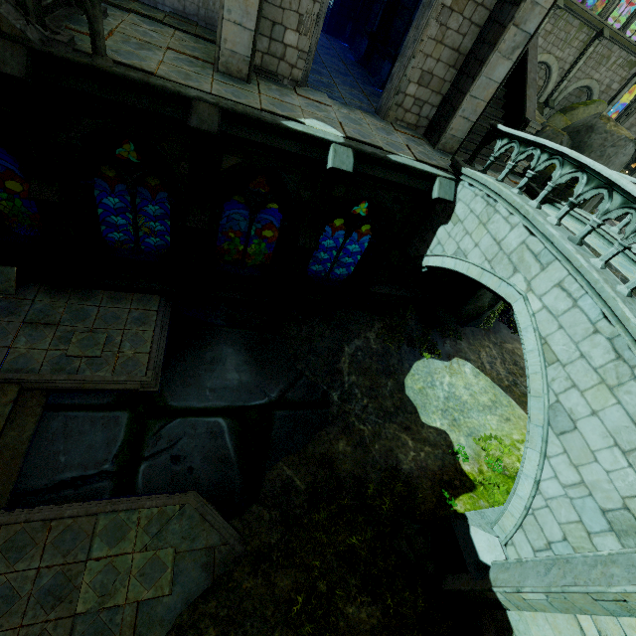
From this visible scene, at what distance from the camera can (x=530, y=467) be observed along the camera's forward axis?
653 centimetres

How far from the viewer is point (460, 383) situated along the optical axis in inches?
501

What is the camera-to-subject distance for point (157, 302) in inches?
409

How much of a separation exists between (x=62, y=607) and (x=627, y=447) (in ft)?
33.4

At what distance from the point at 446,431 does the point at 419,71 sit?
11.3 meters

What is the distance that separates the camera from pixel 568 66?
2366 centimetres

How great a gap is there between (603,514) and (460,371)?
25.9 feet

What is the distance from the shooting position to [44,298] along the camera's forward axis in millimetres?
9219

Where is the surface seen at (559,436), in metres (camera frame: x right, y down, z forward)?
(4.63, 2.27, 6.09)

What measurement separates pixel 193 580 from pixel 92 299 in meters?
8.03

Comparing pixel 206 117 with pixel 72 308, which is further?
pixel 72 308

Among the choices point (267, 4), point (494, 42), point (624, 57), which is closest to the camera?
point (267, 4)

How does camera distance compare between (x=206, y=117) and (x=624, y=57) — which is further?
(x=624, y=57)

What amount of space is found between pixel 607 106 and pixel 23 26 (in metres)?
37.7

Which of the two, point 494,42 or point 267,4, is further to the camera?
point 494,42

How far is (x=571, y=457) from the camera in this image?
231 inches

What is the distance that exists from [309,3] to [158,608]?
44.9 feet

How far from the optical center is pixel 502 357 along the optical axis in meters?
14.6

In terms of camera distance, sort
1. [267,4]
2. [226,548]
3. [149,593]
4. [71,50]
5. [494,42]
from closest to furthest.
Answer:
[71,50], [149,593], [226,548], [267,4], [494,42]

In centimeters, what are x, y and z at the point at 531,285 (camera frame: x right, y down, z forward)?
(461, -70, 687)

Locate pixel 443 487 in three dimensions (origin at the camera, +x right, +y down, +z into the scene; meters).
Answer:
(3.66, 4.93, 9.25)

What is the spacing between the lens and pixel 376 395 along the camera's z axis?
1115 centimetres

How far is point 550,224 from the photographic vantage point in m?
6.62
